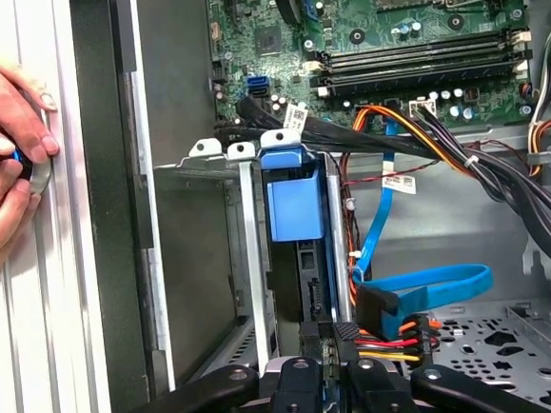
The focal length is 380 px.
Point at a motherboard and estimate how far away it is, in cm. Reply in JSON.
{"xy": [333, 38], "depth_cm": 30.2}
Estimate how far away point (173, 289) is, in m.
0.210
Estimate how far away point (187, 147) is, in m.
0.246
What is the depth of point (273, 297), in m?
0.173
